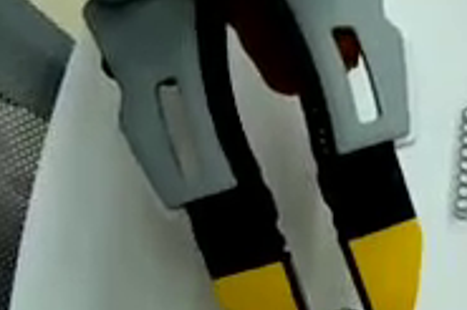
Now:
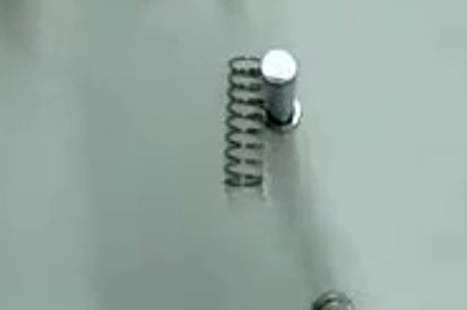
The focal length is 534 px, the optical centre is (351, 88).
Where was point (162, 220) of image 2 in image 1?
out of view
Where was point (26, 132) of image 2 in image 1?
out of view
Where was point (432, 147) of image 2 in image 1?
out of view
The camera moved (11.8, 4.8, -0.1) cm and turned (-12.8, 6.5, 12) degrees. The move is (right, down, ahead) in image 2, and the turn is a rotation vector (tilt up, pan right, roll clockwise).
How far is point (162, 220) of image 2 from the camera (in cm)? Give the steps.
Same point in image 1: out of view, so can't triangulate
Estimated depth: about 20.2 cm
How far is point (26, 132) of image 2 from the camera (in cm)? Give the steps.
Same point in image 1: out of view, so can't triangulate
Estimated depth: about 20.4 cm
